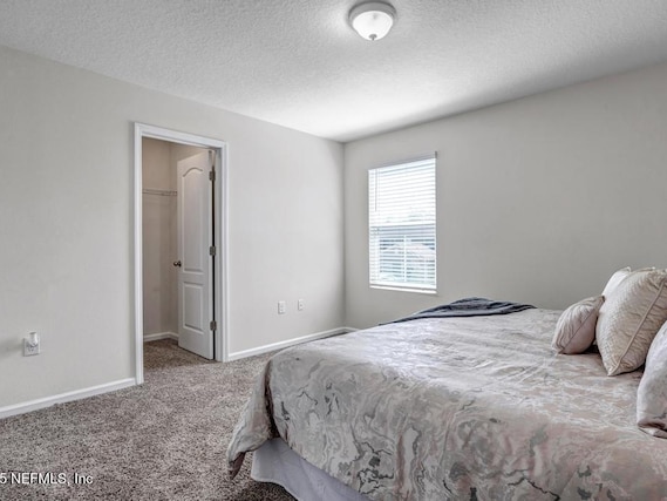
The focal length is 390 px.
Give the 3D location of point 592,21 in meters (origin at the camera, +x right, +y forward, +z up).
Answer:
(1.51, 2.27, 1.33)

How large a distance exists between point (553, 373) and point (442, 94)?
2.64 m

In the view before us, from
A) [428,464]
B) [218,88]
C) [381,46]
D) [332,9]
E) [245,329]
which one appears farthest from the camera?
[245,329]

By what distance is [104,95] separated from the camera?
3027 mm

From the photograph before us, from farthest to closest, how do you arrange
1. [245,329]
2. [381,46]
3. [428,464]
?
[245,329] → [381,46] → [428,464]

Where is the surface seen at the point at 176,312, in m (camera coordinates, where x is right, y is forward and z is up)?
(-1.97, 4.95, -0.78)

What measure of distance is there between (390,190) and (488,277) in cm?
146

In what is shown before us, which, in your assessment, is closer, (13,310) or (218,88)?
(13,310)

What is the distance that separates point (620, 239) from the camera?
294 centimetres

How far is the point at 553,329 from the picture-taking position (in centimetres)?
213

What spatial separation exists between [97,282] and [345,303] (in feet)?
9.23

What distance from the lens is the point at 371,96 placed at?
3.41 metres

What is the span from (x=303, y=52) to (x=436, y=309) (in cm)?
200

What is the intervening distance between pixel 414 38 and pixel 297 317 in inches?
119

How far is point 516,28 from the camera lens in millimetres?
2347

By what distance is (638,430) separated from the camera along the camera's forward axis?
0.97 m

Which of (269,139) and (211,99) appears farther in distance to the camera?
(269,139)

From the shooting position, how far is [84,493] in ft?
5.81

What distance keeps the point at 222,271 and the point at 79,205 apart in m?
1.31

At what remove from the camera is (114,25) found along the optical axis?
2.34 metres

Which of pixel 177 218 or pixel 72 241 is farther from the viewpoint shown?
pixel 177 218

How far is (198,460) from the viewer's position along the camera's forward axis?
204 centimetres

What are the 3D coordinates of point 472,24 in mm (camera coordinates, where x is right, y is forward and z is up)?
(821, 2302, 1330)
